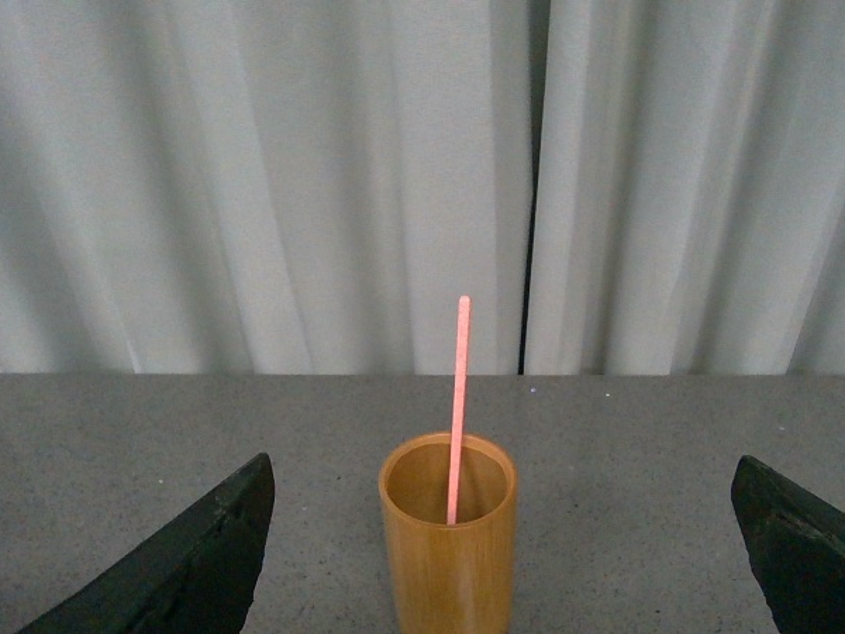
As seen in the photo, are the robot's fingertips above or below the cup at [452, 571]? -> Above.
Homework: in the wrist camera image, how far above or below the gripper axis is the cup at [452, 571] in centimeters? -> Down: 19.0 centimeters.
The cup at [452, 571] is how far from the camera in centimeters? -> 30.6 centimeters.
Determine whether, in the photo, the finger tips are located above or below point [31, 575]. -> Above.
